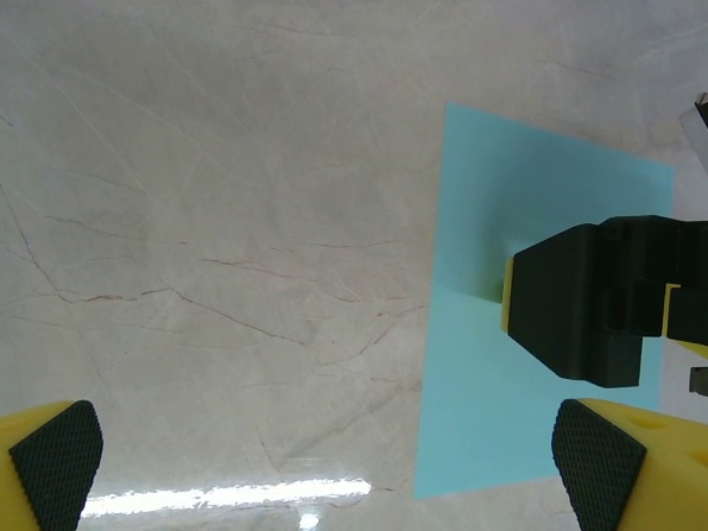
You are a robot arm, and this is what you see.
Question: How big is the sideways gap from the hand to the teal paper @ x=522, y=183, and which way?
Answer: Estimate: 4.2 in right.

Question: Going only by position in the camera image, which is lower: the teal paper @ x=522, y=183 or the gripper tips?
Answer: In the camera image, the gripper tips appear lower than the teal paper @ x=522, y=183.

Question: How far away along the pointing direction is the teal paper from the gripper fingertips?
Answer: Still 6.6 in.

